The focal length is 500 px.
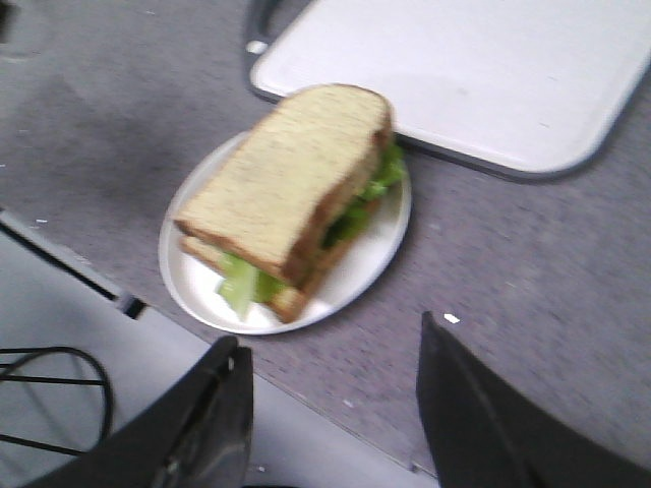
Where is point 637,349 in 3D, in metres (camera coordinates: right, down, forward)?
(0.169, 0.063, 0.271)

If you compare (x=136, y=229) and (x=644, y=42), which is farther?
(x=136, y=229)

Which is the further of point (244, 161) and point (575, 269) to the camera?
point (244, 161)

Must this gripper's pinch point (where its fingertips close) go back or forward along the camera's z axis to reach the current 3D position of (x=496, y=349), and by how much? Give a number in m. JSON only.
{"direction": "forward", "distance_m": 0.174}

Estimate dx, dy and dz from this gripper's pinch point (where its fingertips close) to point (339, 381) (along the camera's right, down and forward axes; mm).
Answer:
(7, 60, 190)

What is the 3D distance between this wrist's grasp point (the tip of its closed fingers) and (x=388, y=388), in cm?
19.4

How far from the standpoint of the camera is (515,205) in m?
0.332

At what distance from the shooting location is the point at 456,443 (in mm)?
78

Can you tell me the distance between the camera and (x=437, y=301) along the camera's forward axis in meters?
0.315

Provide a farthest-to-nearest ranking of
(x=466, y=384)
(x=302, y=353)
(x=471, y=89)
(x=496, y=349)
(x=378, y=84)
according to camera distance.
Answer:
(x=378, y=84)
(x=471, y=89)
(x=302, y=353)
(x=496, y=349)
(x=466, y=384)

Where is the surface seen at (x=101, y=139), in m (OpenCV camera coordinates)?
(-0.217, -0.091, 0.495)

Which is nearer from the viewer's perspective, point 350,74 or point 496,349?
point 496,349

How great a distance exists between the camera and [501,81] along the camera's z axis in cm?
38.0

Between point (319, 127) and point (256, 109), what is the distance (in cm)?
14.1

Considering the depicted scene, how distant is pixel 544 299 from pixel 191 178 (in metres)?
0.274

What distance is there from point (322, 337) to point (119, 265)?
18.8 cm

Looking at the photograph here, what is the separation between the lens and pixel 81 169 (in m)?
0.481

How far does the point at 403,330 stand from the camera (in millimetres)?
311

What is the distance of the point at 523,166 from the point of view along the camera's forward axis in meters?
0.338

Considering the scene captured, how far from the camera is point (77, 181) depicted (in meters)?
0.473

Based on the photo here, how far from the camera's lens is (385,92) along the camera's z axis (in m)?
0.411

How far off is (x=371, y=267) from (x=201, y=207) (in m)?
0.120

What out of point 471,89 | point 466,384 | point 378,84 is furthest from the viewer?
point 378,84

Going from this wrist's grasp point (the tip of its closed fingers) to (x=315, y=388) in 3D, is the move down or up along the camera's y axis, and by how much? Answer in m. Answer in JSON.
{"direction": "down", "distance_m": 0.064}

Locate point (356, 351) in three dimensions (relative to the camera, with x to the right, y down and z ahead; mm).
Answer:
(21, 74, 313)

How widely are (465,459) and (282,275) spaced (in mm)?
214

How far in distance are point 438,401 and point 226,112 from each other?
0.415m
